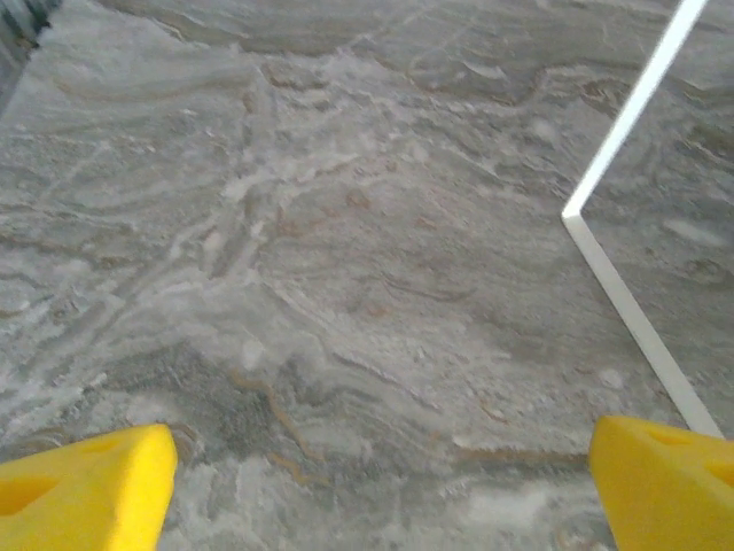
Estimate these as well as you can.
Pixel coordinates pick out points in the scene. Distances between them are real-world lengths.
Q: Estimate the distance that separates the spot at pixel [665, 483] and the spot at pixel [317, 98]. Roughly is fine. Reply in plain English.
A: Best guess: 304 mm.
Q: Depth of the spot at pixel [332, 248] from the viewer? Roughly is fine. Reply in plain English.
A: Looks like 254 mm.
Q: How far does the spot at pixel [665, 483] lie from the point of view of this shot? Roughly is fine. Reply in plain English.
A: Close to 70 mm.
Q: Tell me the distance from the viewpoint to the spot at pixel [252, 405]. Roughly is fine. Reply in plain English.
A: The camera is 210 mm from the spot at pixel [252, 405].
